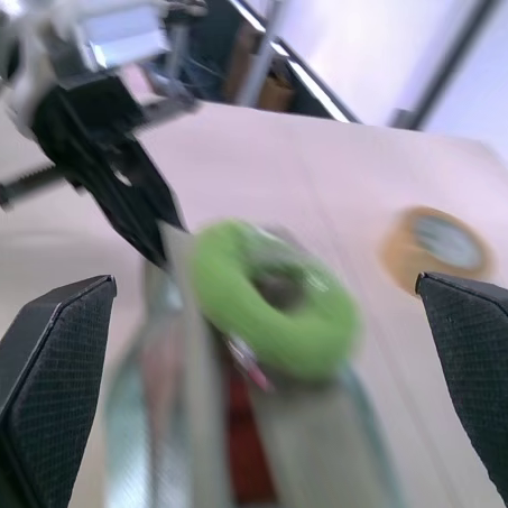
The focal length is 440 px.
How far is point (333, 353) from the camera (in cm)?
16.3
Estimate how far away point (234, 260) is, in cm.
17.6
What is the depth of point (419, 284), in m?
0.104
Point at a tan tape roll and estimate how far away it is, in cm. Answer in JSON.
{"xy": [427, 241], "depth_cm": 46.9}
